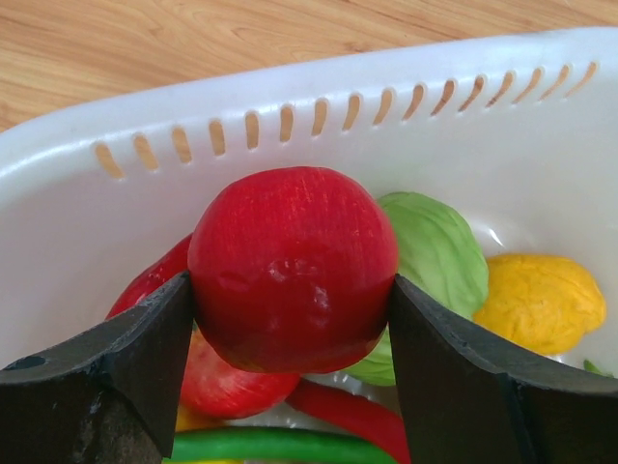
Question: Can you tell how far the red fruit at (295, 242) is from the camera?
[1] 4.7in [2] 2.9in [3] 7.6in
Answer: [1]

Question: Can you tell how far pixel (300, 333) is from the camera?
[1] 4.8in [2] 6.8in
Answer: [1]

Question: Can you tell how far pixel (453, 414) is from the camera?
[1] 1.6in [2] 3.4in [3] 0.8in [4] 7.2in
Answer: [2]

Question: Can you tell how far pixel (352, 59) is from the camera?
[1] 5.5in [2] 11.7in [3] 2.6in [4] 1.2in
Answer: [1]

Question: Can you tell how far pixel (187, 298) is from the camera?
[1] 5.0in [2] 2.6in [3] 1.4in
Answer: [1]

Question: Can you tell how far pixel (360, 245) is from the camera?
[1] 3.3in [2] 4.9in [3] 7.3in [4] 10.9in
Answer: [2]

